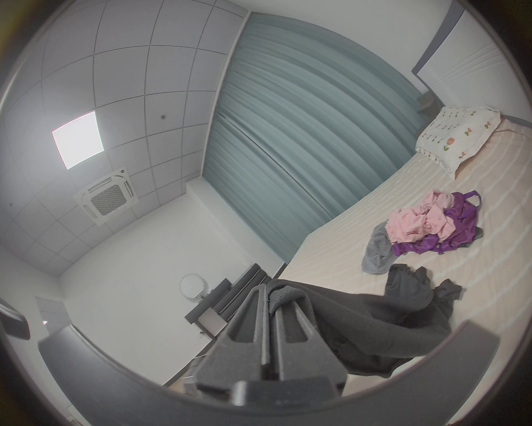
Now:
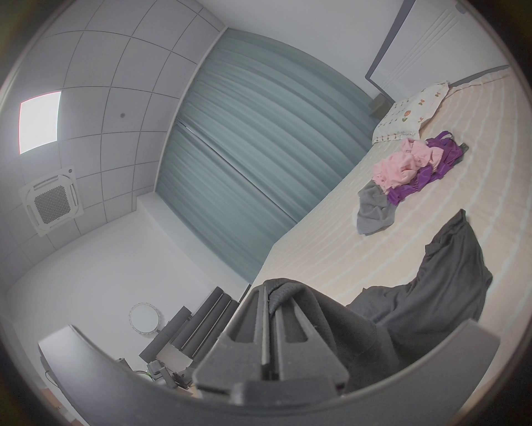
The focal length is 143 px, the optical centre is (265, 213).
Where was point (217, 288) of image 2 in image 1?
[255, 264]
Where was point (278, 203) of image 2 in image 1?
[316, 197]
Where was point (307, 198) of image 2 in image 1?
[345, 195]
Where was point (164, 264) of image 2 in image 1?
[211, 240]
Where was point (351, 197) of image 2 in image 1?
[376, 218]
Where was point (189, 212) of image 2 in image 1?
[234, 195]
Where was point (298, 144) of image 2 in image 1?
[338, 140]
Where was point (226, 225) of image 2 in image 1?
[266, 210]
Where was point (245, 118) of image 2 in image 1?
[283, 111]
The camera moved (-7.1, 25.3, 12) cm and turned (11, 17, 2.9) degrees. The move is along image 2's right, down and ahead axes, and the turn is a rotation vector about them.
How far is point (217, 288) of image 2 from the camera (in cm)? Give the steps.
Same point in image 1: (255, 264)
Lens distortion: too large to triangulate
Depth ≈ 225.7 cm
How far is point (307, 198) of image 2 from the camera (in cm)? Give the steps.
Same point in image 1: (345, 195)
Lens distortion: too large to triangulate
Depth ≈ 168.9 cm
